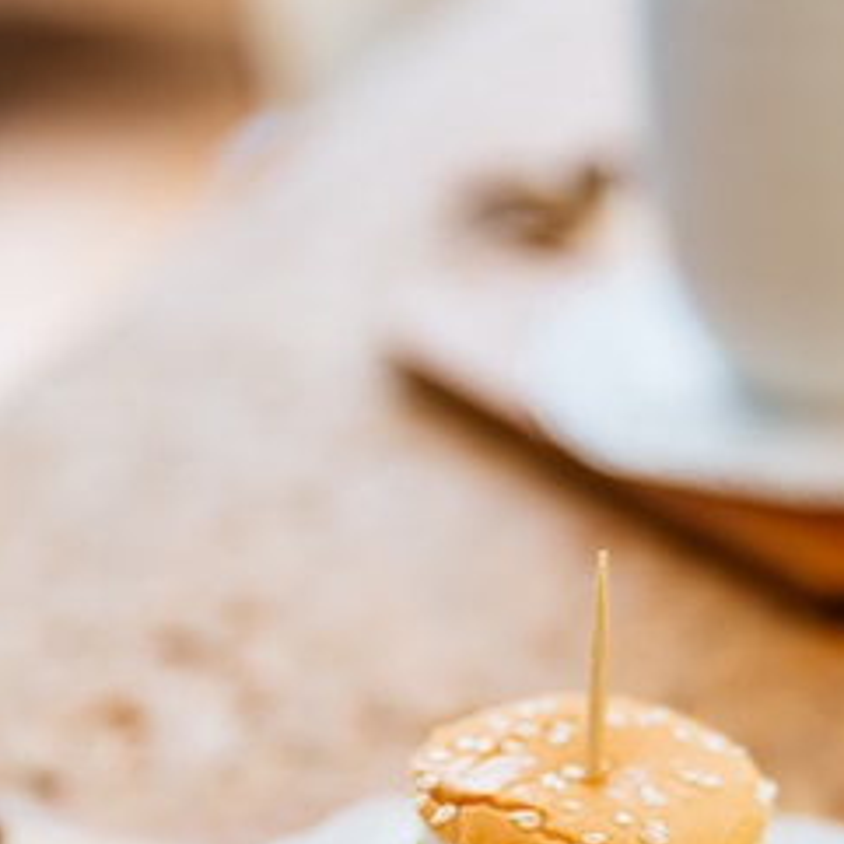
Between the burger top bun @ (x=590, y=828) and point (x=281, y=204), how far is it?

360 mm.

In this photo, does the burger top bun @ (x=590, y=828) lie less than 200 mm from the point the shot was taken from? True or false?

False.

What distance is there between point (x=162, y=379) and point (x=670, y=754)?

260 mm.

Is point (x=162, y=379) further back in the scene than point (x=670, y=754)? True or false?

True.

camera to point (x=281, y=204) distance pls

846 mm.

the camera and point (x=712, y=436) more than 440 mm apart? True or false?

True.

